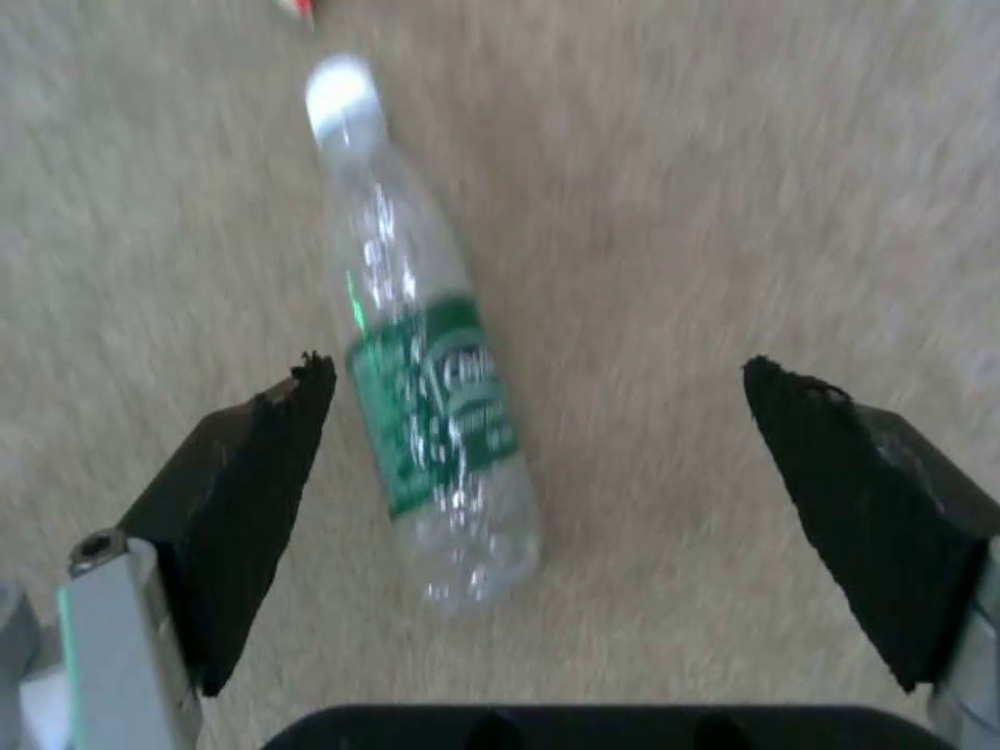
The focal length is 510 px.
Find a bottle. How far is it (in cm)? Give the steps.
Location: (427, 355)
Opposite edges: (348, 348), (478, 310)
Apparent span = √((478 − 348)² + (348 − 310)²) = 135 px
True span ≈ 5.7 cm
Depth = focal length × true span / apparent span = 510 × 5.7 / 135 = 21.5 cm
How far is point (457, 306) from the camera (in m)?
0.214
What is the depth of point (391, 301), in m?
0.211
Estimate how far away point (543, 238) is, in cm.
24.9
